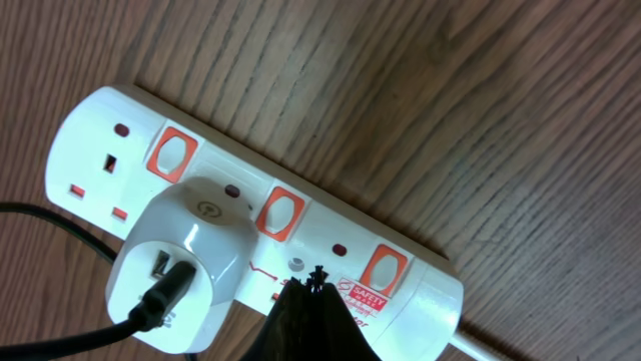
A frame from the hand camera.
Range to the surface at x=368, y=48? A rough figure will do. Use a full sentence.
The estimated depth of the surface at x=368, y=48 from the camera is 140 millimetres.
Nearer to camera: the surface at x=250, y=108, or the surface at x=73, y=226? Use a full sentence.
Of the surface at x=250, y=108 and the surface at x=73, y=226, nearest the camera position is the surface at x=250, y=108.
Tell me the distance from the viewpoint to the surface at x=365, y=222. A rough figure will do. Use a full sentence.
From where the picture was taken, the surface at x=365, y=222 is about 154 millimetres away.
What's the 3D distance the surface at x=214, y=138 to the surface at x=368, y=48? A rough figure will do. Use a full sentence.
In the real scene, the surface at x=214, y=138 and the surface at x=368, y=48 are separated by 79 millimetres, point to point.
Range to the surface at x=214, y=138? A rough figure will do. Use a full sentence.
In camera coordinates, the surface at x=214, y=138 has a depth of 148 millimetres.
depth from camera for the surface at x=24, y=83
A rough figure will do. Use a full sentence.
The surface at x=24, y=83 has a depth from the camera of 163 millimetres.
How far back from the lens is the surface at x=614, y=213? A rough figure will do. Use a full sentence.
The surface at x=614, y=213 lies at roughly 153 millimetres from the camera.
